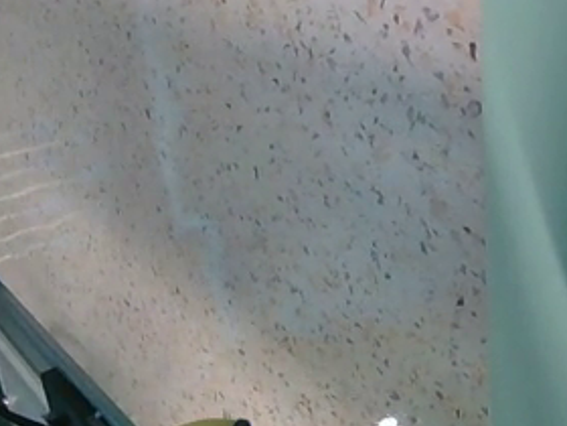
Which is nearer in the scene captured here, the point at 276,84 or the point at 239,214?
the point at 276,84

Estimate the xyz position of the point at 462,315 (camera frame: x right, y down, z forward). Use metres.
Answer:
(0.042, 0.024, 0.182)

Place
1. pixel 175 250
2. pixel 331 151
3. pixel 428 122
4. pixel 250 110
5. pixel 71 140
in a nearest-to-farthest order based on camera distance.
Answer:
1. pixel 428 122
2. pixel 331 151
3. pixel 250 110
4. pixel 175 250
5. pixel 71 140

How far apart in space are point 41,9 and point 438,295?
0.254 metres

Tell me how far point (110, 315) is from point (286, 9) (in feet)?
0.863

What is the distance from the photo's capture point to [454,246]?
0.176m

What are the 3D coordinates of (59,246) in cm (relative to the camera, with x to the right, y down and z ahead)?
(-12.2, 1.8, 46.9)

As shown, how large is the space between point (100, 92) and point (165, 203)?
58mm

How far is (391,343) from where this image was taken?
212 mm

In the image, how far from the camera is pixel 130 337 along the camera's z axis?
1.340 feet

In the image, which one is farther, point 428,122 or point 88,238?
point 88,238

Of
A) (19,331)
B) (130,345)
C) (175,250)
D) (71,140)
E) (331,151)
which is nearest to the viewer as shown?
(331,151)

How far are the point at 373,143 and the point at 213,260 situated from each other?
0.389 feet

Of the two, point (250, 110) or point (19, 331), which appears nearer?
point (250, 110)

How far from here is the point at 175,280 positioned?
33.2cm

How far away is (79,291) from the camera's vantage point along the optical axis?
46.2 cm

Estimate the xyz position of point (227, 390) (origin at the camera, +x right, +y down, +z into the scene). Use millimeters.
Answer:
(-21, 69, 323)

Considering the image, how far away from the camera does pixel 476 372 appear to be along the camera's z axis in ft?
0.604

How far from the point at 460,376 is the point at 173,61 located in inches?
5.62

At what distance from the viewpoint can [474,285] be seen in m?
0.175

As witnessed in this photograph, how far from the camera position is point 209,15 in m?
0.237

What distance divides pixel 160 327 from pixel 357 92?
20.6 cm

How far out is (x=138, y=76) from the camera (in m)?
0.297
